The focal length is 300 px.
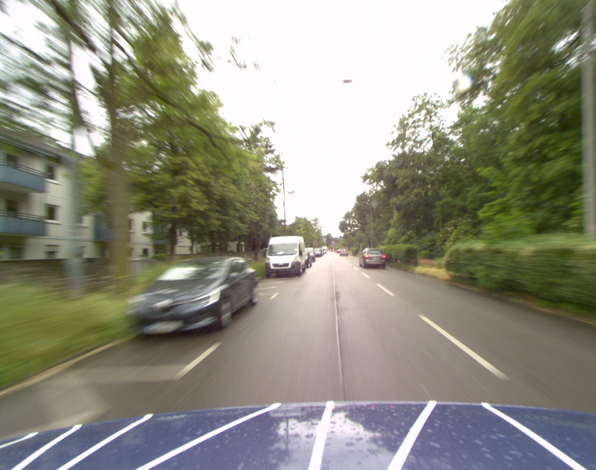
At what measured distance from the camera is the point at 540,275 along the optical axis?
21.6 feet

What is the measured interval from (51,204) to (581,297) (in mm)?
28282

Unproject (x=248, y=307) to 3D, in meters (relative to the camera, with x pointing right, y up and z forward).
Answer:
(-1.31, -2.05, 8.63)

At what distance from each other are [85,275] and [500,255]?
13328mm

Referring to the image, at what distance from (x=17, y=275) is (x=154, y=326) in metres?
5.88

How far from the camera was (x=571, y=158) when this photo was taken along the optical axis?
491 inches

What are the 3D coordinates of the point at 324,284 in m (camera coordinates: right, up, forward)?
(1.31, -2.32, 13.96)

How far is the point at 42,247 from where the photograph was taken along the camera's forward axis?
21846 millimetres

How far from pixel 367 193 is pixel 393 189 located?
121 ft

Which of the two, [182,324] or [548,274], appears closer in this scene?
[182,324]

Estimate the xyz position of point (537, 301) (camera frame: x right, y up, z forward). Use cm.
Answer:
(653, -179, 745)

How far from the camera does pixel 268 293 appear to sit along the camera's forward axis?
39.2ft

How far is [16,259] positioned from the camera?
20.5 meters

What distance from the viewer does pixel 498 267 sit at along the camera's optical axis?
8411mm

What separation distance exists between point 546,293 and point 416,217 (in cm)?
3454

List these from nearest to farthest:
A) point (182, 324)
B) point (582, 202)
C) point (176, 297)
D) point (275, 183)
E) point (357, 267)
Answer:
point (182, 324) < point (176, 297) < point (582, 202) < point (357, 267) < point (275, 183)

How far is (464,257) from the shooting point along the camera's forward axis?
10.7 meters

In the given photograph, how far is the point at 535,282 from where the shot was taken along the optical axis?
6.83m

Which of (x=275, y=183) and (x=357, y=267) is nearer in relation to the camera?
(x=357, y=267)

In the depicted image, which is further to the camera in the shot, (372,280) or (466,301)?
(372,280)

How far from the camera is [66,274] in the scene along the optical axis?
984 cm

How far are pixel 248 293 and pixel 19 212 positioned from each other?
68.1 feet

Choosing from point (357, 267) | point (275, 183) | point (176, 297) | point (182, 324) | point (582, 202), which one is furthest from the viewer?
point (275, 183)
